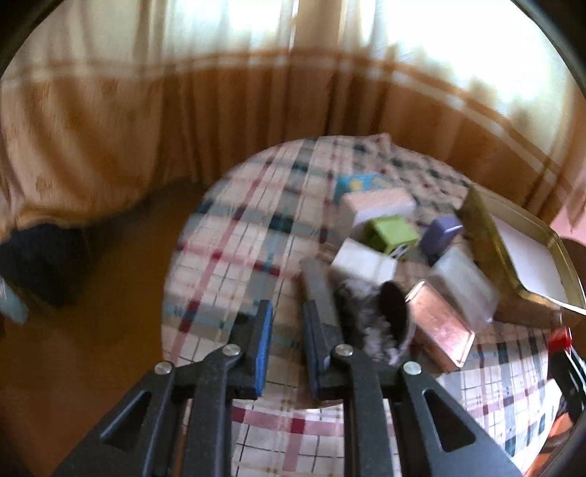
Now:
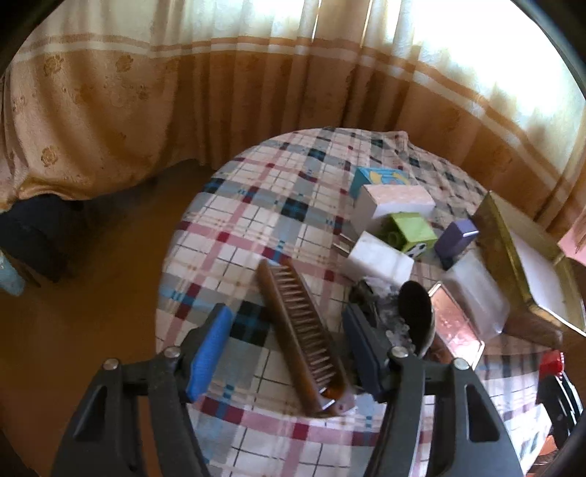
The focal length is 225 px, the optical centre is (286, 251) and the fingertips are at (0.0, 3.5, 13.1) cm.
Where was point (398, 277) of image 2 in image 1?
[380, 277]
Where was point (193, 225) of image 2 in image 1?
[189, 245]
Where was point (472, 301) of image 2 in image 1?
[458, 294]
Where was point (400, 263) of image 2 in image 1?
[382, 264]
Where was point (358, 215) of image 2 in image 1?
[342, 223]
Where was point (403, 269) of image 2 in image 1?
[385, 270]
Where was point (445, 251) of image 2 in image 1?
[431, 248]
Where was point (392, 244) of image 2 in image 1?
[375, 247]
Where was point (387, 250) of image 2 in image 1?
[368, 254]
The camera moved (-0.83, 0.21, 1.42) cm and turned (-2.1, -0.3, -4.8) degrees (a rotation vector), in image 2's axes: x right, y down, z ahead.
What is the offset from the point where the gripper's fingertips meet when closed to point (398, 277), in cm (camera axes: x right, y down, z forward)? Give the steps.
Match in image 1: (380, 277)
Lens distortion: too large to triangulate
Depth ≈ 14.1 cm
Right of the camera ≈ 7.7 cm
Down from the camera ≈ 1.8 cm
Offset = (right, down, depth) - fingertips = (7.7, 1.8, 14.1) - (0.0, 3.5, 13.1) = (7.7, -1.7, 1.0) cm
Would closing now pinch that exact spot? no
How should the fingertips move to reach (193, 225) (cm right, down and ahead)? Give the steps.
Match in image 1: (189, 245)
Lens distortion: small
Corrected for the turn = (189, 245) rotated by (2.1, 0.3, 4.8) degrees = (191, 229)
Parallax in y = 229 - 225 = 4 px, too small to triangulate
Depth ≈ 16.1 cm
Right of the camera ≈ -7.1 cm
Down from the camera ≈ -2.0 cm
Offset = (right, down, depth) - fingertips = (-7.1, -2.0, 16.1) - (0.0, 3.5, 13.1) = (-7.1, -5.5, 3.0) cm
Would closing now pinch that exact spot? no
